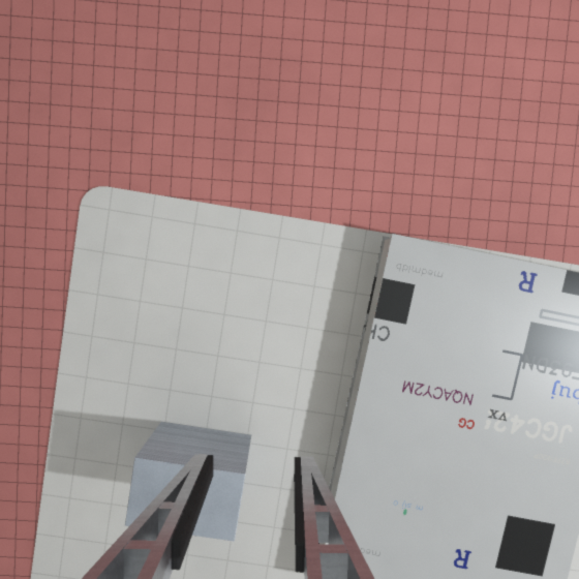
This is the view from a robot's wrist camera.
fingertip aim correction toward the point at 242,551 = left 1.9 cm, down 11.9 cm
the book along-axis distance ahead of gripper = 11.2 cm
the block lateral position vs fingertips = left 4.9 cm
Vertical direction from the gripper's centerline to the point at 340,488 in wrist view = down
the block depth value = 22.6 cm
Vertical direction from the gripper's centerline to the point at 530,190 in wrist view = up
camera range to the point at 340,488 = 25.1 cm
